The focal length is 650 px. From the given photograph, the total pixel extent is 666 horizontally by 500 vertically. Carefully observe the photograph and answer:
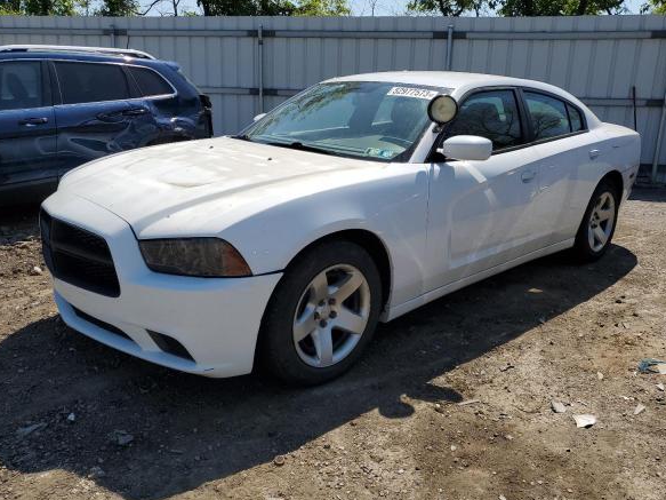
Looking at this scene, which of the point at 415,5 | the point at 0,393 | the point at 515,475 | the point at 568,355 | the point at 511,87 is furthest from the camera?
the point at 415,5

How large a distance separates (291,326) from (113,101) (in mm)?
4405

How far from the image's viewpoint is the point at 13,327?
4047mm

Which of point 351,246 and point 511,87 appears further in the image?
point 511,87

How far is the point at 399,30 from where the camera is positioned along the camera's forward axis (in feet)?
33.3

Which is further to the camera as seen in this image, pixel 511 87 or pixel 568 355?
pixel 511 87

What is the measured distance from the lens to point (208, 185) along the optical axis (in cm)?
326

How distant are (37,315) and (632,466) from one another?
3.55m

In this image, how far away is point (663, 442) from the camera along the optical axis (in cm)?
300

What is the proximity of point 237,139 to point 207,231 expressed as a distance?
1.88 meters

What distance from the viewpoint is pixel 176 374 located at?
349cm

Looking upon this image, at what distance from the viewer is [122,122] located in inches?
257

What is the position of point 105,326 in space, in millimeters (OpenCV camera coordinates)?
(-1142, 384, 3278)

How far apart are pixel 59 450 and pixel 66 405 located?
0.37 m

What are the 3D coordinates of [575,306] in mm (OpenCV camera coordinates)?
(1766, 408, 4712)

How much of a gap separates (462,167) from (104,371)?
2.35m

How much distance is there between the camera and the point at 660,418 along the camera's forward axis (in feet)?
10.5

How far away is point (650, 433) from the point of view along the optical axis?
3080 millimetres

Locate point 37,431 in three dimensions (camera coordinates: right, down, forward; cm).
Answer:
(-134, 82, 297)

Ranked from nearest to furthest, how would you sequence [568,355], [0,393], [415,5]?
[0,393]
[568,355]
[415,5]

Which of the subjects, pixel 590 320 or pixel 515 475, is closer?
pixel 515 475

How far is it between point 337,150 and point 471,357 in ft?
4.83

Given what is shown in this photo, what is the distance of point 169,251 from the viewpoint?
2.90m
